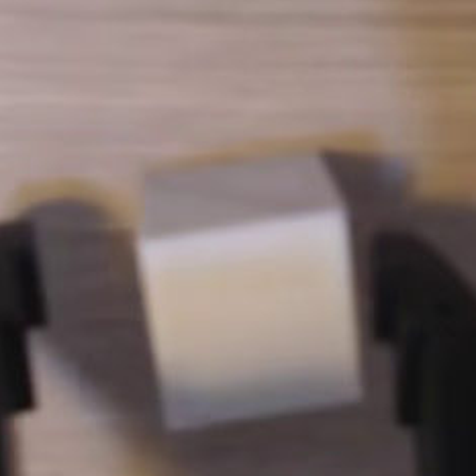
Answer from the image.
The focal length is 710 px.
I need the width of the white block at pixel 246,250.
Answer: 2.9 cm
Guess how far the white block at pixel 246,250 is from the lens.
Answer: 9.7 cm
